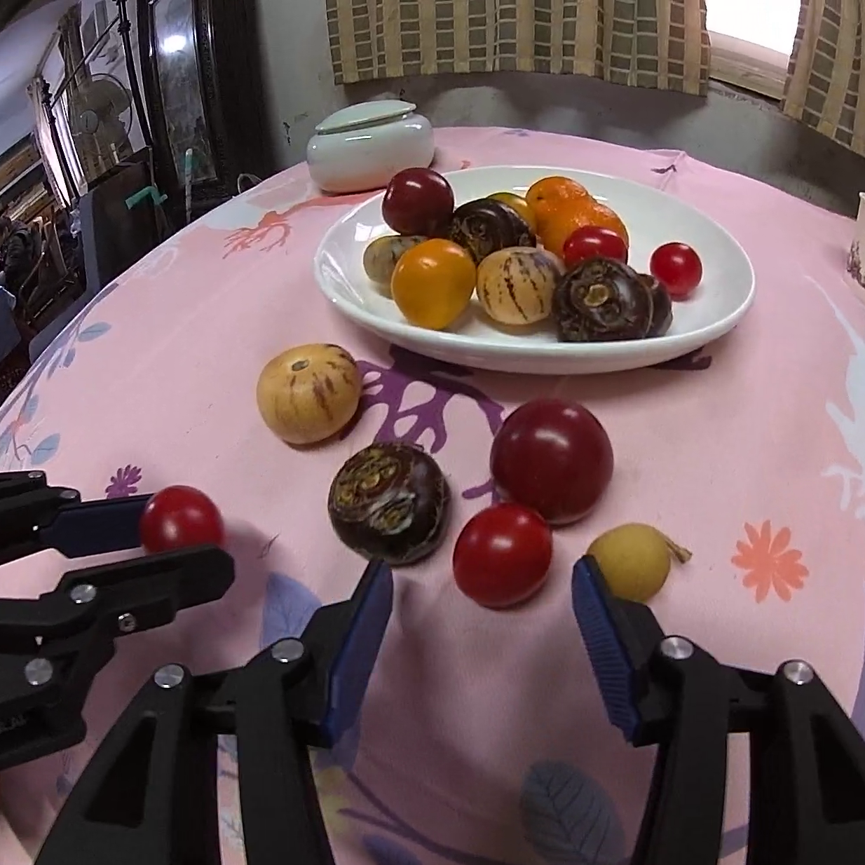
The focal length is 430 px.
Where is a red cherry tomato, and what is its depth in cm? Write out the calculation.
Pixel: (503, 552)
Opposite edges: (502, 504), (502, 607)
Apparent size = 607 - 504 = 103 px
Actual size ≈ 3.1 cm
Distance from the camera = focal length × actual size / apparent size = 430 × 3.1 / 103 = 12.9 cm
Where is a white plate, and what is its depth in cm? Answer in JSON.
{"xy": [655, 219], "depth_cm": 26.0}
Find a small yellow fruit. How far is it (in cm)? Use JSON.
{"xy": [631, 555], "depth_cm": 11.8}
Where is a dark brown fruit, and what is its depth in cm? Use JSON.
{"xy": [386, 501], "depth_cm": 13.0}
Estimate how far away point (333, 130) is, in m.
0.315
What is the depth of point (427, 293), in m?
0.172
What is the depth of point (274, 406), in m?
0.154
